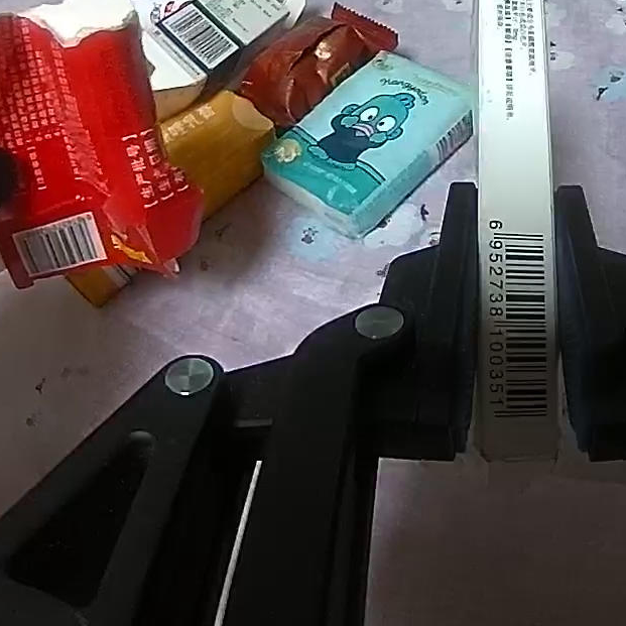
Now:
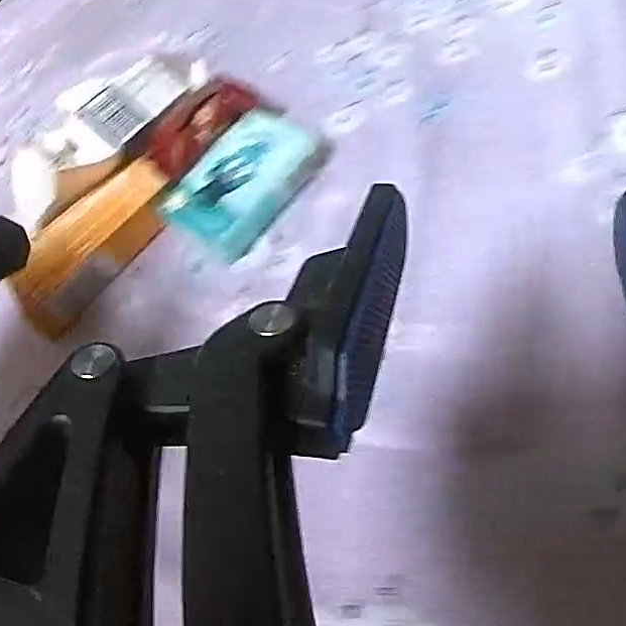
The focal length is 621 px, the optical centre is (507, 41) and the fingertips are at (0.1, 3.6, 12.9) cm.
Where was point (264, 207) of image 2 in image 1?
[412, 172]
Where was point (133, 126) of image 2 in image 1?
[221, 51]
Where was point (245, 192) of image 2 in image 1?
[391, 150]
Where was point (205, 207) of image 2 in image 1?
[333, 162]
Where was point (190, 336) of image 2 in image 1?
[307, 326]
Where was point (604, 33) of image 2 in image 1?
out of view
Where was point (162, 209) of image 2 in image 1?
[267, 157]
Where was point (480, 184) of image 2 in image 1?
out of view
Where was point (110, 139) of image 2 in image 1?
[193, 63]
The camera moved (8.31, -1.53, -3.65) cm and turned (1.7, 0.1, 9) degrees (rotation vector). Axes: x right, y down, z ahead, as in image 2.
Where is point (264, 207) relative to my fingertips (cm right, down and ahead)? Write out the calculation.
Match in image 1: (412, 172)
Lens distortion: too large to triangulate
Estimated depth ≈ 25.6 cm
Right of the camera ≈ -10.9 cm
Down from the camera ≈ 7.4 cm
Offset = (right, down, depth) − fingertips = (-10.9, 7.4, 25.6) − (0.1, 3.6, 12.9) = (-11.0, 3.8, 12.7) cm
Between the fingers? no
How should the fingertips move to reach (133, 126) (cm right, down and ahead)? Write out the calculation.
Match in image 1: (221, 51)
Lens distortion: too large to triangulate
Estimated depth ≈ 29.1 cm
Right of the camera ≈ -20.3 cm
Down from the camera ≈ 4.6 cm
Offset = (right, down, depth) − fingertips = (-20.3, 4.6, 29.1) − (0.1, 3.6, 12.9) = (-20.4, 1.0, 16.2) cm
Between the fingers? no
